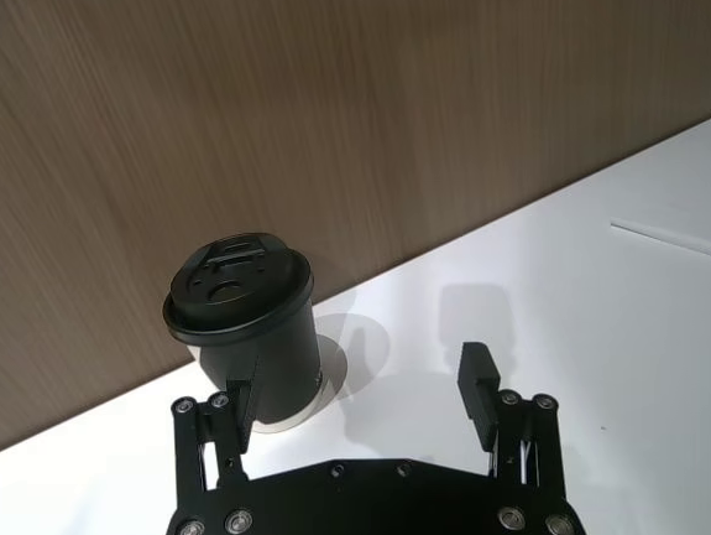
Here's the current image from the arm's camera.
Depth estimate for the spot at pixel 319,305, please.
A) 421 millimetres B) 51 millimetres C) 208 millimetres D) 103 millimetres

A

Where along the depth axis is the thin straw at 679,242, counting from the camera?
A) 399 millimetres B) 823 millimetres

A

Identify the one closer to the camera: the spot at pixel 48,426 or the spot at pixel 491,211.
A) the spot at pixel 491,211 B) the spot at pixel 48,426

B

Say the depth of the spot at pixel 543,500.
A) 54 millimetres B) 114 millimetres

B

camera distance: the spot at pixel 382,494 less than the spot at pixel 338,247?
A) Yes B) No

A

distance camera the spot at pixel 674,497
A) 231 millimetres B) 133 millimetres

A

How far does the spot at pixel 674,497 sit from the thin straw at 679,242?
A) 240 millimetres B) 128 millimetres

A

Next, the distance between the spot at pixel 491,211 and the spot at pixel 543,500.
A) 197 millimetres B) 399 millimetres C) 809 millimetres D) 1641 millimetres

B

